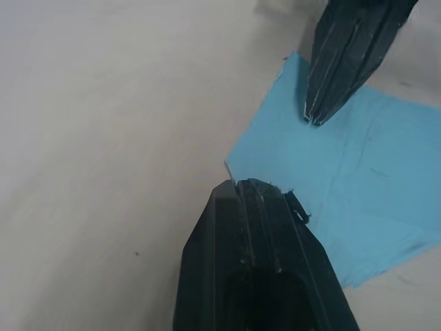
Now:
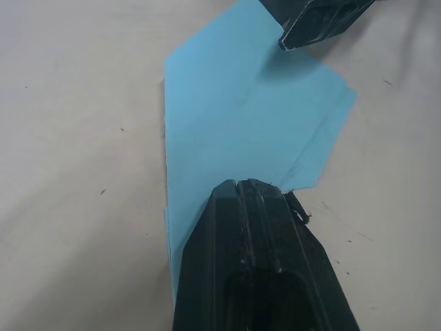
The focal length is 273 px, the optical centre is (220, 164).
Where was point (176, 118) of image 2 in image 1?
hidden
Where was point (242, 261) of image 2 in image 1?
on the gripper
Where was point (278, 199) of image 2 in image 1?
on the gripper
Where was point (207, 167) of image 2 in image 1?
hidden
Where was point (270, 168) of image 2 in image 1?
hidden
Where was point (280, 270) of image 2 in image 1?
on the gripper
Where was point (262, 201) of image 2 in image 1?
on the gripper
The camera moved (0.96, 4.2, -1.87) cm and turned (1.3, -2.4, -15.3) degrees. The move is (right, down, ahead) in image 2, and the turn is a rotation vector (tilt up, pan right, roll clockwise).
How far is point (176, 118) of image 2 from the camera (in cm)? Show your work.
In image 1: hidden, so can't triangulate
Depth by eye ≈ 11.3 cm
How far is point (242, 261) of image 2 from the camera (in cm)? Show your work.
In image 1: it moves with the camera, so can't triangulate
Depth by eye ≈ 5.7 cm
